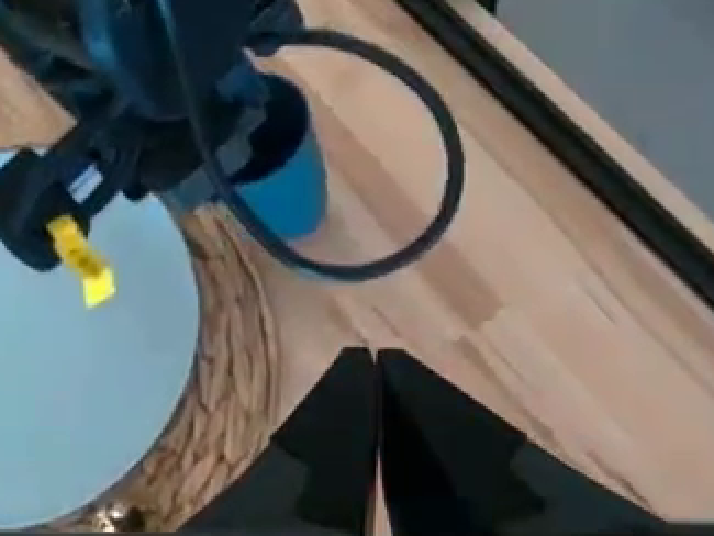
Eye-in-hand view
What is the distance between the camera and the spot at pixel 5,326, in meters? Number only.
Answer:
0.495
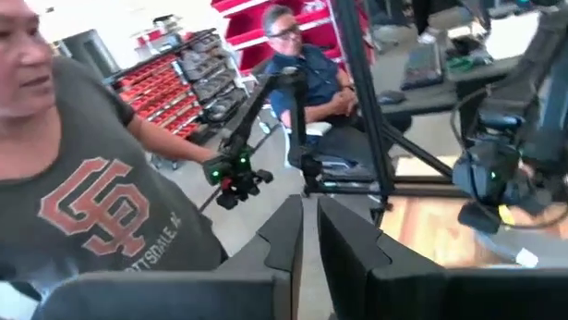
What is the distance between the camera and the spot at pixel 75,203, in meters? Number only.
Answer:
0.447
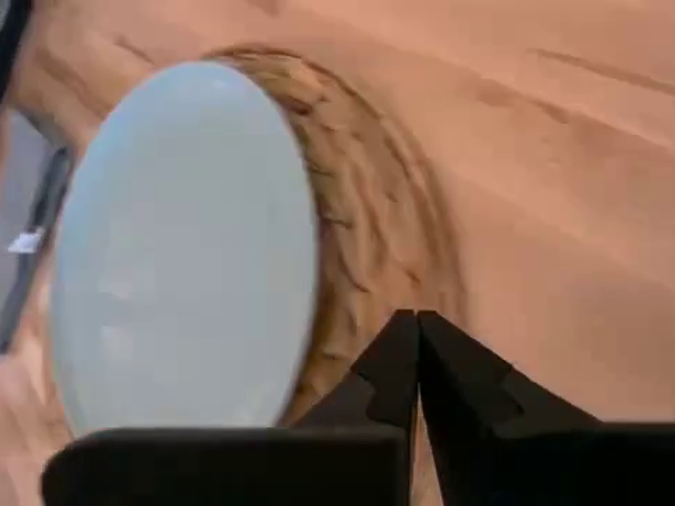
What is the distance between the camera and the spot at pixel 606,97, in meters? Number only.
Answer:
0.171
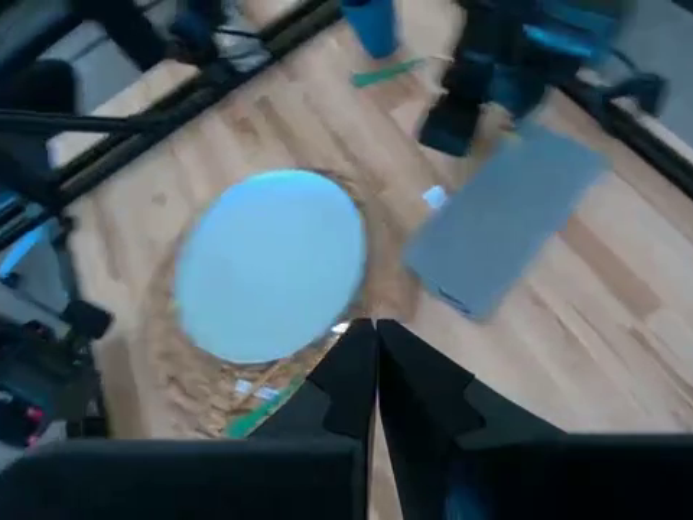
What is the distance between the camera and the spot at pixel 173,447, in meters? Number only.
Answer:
0.035
